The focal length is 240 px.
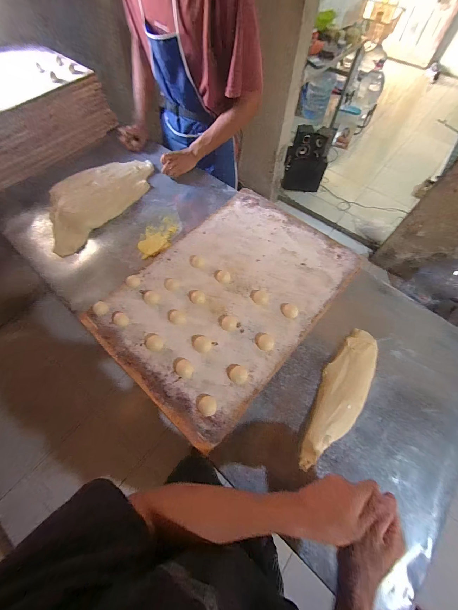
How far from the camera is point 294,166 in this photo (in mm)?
1945

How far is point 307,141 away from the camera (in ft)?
5.87

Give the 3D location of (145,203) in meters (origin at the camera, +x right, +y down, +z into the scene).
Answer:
(-0.283, -0.344, 0.805)

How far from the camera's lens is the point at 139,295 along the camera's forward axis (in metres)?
0.59

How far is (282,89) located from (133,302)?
1.63m

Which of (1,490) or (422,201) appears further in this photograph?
(422,201)

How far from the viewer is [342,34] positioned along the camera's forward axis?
174.7 cm

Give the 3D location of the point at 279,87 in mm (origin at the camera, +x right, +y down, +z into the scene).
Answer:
(298, -1292, 1416)

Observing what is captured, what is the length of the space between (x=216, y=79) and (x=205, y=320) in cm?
70.2

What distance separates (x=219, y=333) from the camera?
21.58 inches

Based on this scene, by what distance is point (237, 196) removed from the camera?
76.0 cm

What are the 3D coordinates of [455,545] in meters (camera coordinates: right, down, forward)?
(1.281, 1.367, 1.352)

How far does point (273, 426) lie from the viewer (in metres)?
0.51

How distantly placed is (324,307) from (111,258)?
613 mm

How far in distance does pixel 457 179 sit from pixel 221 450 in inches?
70.84

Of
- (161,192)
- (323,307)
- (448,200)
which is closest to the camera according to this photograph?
(323,307)

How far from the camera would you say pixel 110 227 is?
75.7cm

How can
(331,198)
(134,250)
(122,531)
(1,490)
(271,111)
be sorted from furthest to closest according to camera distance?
(331,198)
(271,111)
(1,490)
(134,250)
(122,531)

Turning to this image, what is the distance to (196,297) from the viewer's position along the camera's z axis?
0.59m

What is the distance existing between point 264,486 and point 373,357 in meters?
0.36

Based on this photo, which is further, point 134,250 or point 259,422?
point 134,250

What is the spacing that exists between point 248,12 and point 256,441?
3.282ft

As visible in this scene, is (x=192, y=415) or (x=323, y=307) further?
(x=323, y=307)
